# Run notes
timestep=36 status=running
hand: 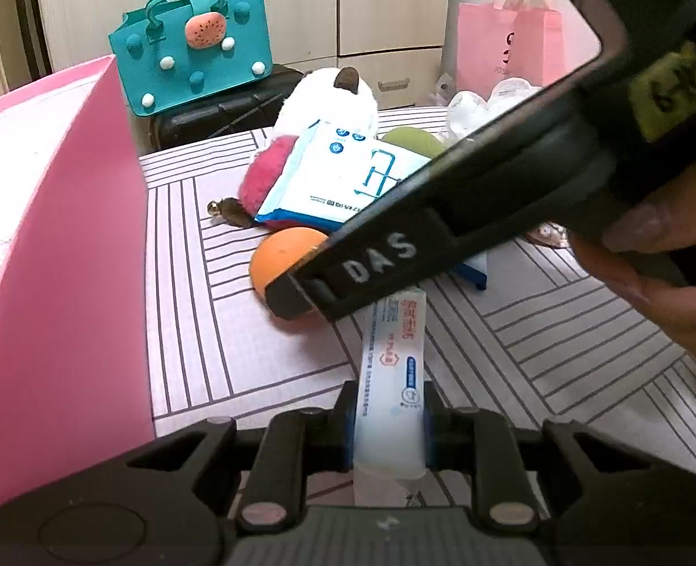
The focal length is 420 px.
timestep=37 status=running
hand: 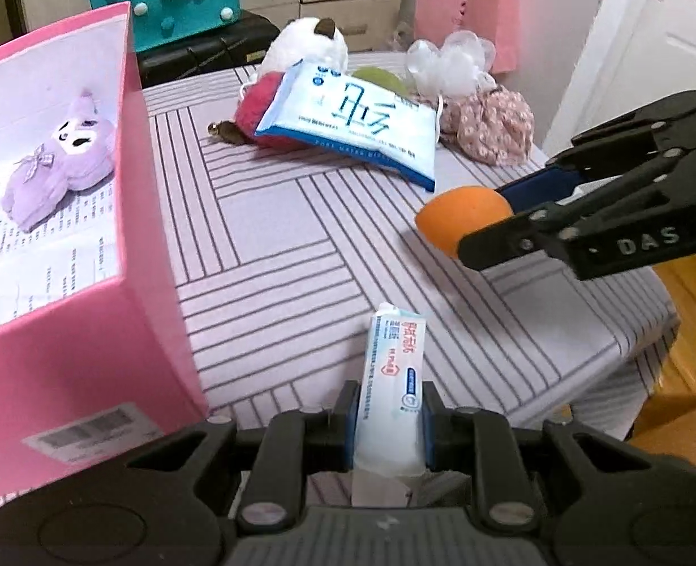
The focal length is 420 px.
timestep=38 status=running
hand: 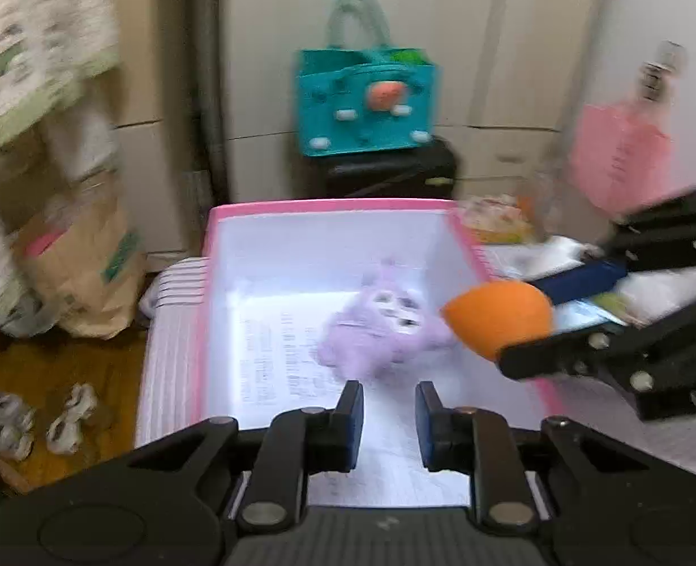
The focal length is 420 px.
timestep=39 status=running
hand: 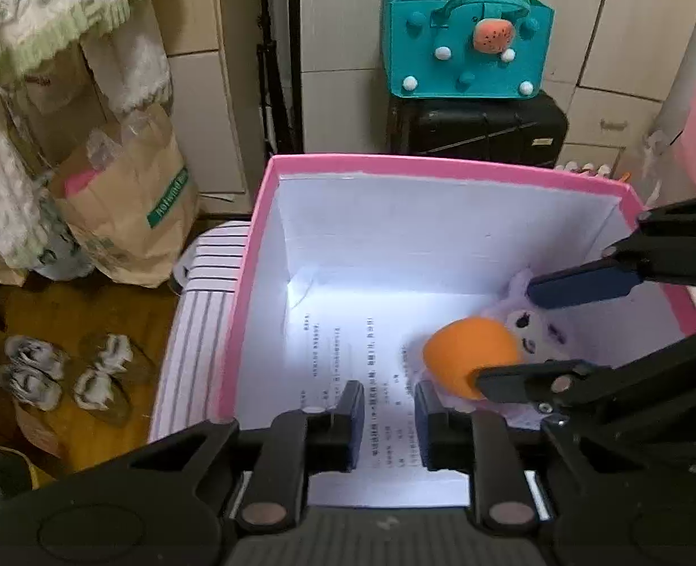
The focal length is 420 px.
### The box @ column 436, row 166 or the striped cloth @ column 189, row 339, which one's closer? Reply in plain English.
Pretty sure it's the box.

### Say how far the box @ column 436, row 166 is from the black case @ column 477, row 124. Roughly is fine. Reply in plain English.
They're about 60 centimetres apart.

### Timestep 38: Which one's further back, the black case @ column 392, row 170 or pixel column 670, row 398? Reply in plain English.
The black case @ column 392, row 170 is further away.

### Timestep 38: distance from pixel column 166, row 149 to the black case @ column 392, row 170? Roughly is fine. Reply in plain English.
Somewhere around 64 centimetres.

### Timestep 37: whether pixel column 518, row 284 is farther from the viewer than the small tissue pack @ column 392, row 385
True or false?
True

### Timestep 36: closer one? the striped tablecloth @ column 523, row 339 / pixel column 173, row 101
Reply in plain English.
The closer one is the striped tablecloth @ column 523, row 339.

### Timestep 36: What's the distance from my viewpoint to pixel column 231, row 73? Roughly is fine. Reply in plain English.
The depth is 74 centimetres.

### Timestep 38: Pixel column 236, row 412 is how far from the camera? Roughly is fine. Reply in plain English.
Around 32 centimetres.

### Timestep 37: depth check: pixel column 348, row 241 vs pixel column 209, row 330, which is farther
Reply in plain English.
Probably pixel column 348, row 241.

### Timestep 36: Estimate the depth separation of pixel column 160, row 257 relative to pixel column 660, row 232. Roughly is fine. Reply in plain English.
Close to 15 centimetres.

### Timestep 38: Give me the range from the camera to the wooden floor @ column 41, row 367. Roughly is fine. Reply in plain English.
Its depth is about 103 centimetres.

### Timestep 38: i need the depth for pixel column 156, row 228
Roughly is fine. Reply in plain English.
122 centimetres from the camera.

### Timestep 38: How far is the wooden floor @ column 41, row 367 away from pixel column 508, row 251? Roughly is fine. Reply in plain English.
My estimate is 130 centimetres.

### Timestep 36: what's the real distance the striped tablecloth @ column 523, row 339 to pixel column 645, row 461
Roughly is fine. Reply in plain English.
That's roughly 14 centimetres.

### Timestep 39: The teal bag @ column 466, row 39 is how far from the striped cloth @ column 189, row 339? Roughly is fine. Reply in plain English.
About 65 centimetres.

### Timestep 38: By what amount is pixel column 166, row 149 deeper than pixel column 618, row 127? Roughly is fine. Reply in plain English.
17 centimetres more distance.

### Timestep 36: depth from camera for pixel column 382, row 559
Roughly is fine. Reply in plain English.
Estimated at 5 centimetres.

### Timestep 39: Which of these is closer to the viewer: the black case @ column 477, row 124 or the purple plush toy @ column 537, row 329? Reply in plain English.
The purple plush toy, by the look of it.

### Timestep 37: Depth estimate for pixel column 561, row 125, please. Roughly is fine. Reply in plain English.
That's 84 centimetres.

